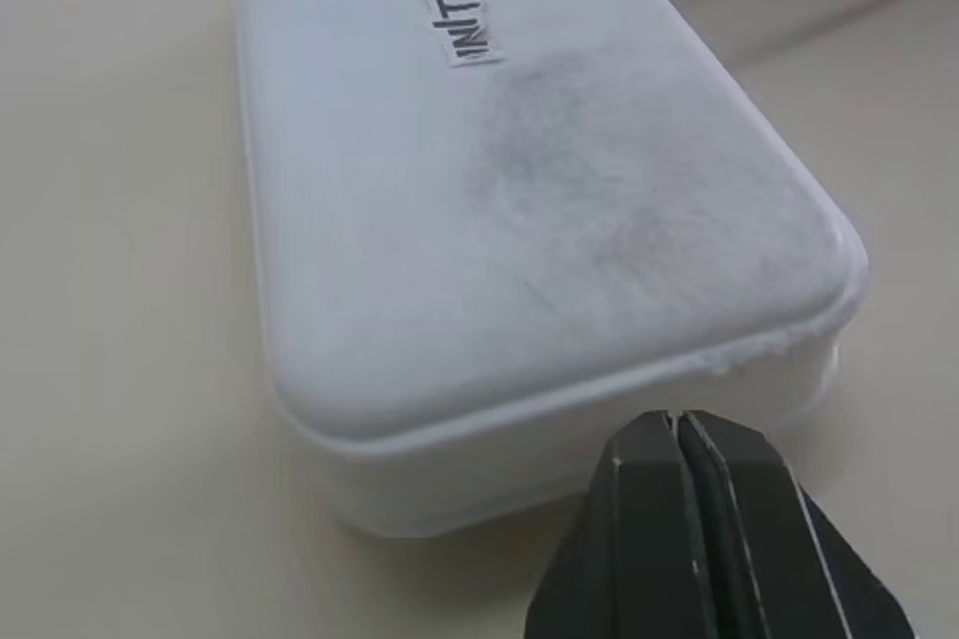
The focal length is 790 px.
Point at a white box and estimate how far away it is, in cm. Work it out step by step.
Location: (538, 227)
Endpoints: (256, 225), (811, 176)
Apparent size = sqrt((811 - 256)^2 + (225 - 176)^2) = 557 px
True size ≈ 7.9 cm
Depth = focal length * true size / apparent size = 790 * 7.9 / 557 = 11.2 cm
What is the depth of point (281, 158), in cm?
11.8
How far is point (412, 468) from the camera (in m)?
0.094
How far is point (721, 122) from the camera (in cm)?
11.6
